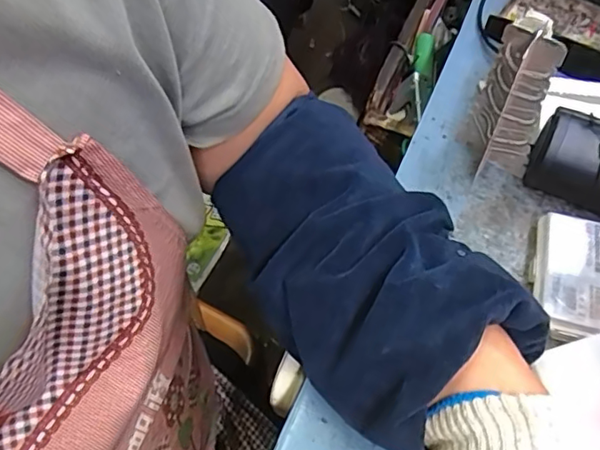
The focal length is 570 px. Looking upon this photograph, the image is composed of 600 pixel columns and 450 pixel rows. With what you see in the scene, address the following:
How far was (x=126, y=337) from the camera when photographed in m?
0.299

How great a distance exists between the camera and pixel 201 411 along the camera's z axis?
0.432 meters

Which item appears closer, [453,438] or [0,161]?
[0,161]

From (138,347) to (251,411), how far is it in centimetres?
28.7

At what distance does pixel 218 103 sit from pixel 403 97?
12.82 inches

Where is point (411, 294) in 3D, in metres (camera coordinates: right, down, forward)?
(0.053, 0.033, 0.264)

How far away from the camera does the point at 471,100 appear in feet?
1.499

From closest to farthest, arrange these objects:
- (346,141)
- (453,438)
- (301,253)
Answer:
(453,438) → (301,253) → (346,141)

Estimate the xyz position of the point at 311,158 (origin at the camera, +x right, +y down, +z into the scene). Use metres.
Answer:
(0.007, -0.039, 0.330)

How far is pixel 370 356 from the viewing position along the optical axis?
26.5cm

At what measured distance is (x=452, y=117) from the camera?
447 millimetres

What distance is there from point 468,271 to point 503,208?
15.1cm

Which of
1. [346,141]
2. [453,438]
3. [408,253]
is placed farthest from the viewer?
[346,141]

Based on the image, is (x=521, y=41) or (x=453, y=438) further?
(x=521, y=41)

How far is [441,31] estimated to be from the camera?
644mm

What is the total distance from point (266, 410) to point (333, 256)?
0.317m

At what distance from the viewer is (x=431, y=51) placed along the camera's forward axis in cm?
61.3

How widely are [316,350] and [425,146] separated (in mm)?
201

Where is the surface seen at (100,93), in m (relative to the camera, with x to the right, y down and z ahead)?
(-0.083, -0.055, 0.242)

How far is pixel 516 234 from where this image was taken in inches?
15.24

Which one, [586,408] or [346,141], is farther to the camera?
[346,141]

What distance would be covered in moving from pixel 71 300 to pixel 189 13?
14.5 centimetres

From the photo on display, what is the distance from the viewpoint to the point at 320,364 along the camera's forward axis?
30.2 cm
